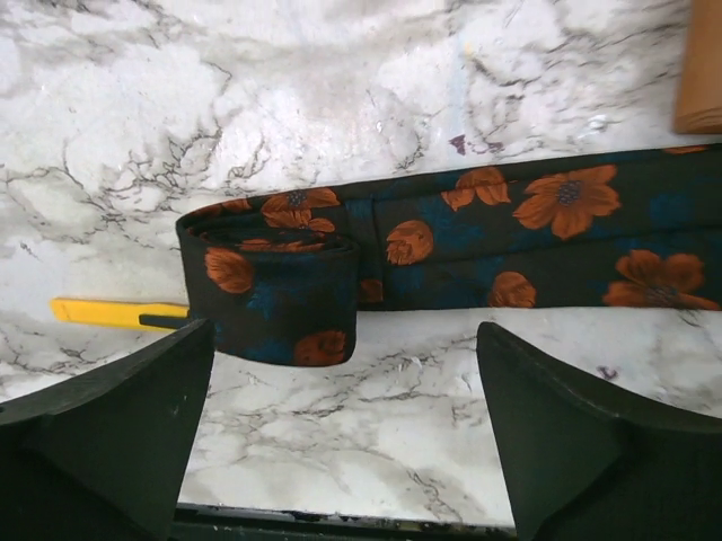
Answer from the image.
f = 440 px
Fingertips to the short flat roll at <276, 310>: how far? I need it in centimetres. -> Approx. 4.5 centimetres.
